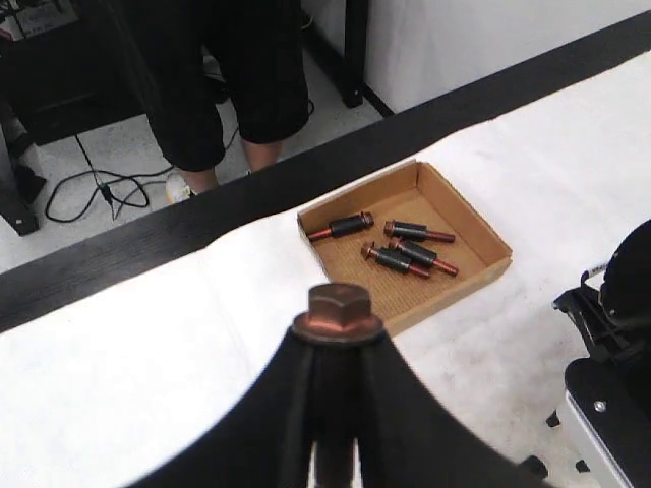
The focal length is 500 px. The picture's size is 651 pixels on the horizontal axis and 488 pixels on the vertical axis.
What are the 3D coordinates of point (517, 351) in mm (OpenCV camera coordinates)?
(174, 118, 461)

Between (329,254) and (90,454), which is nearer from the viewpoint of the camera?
(90,454)

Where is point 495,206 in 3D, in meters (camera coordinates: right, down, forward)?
(0.189, -0.017, 0.561)

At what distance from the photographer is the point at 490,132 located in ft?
2.062

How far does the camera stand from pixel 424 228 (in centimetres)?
52.9

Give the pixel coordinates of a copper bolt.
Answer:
[338, 308]

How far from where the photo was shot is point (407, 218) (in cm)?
55.2

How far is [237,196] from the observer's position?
581 millimetres

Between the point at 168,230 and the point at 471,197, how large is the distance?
13.41 inches

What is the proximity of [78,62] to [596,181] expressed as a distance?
1.445m

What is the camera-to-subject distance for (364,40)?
1.540 m

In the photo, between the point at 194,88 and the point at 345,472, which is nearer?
the point at 345,472

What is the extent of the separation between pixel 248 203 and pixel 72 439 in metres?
0.281

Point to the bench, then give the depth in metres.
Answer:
(154, 245), 0.543 metres

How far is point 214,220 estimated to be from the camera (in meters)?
0.561

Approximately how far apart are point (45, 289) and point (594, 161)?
62.2 cm

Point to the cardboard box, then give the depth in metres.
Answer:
(478, 230), 0.507 metres

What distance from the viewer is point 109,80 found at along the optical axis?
158.5 cm

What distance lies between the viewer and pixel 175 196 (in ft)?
4.839

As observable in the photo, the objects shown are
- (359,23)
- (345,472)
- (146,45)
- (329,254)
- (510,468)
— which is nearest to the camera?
(510,468)
